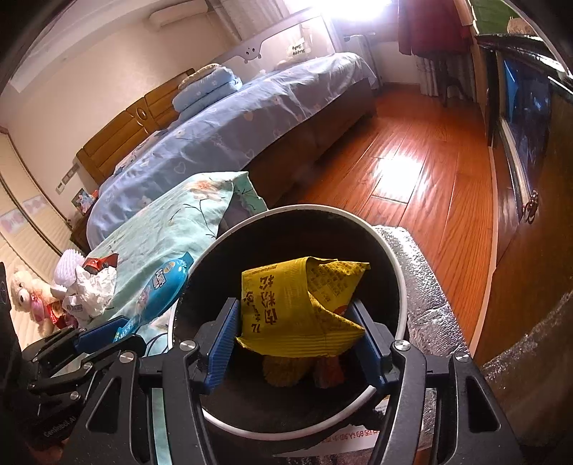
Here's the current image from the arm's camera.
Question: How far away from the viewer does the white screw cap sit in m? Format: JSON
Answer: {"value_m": null}

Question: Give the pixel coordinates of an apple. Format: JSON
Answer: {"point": null}

Question: Quick check: how far is point (268, 213) from the crumpled yellow packet at pixel (297, 315) in m? Format: JSON
Answer: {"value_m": 0.152}

